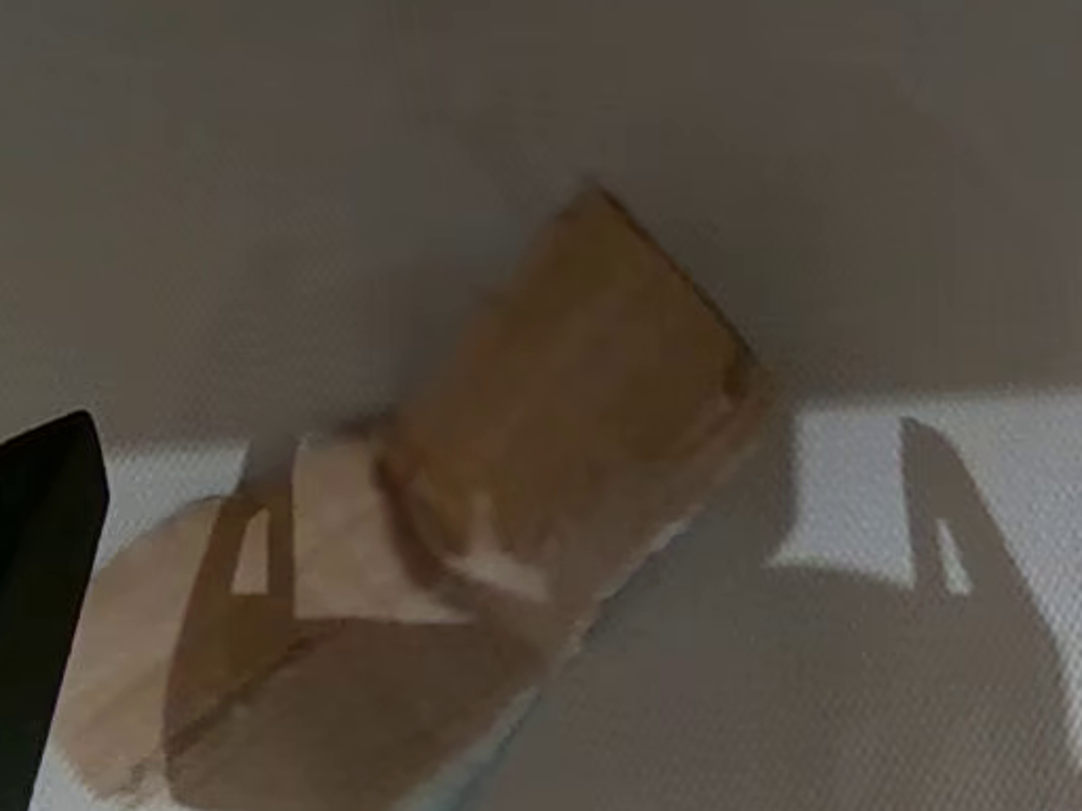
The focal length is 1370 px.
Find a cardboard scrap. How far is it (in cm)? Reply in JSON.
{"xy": [446, 564], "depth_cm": 19.8}
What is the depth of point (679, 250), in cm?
21.6
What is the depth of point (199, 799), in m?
0.198
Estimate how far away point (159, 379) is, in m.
0.213
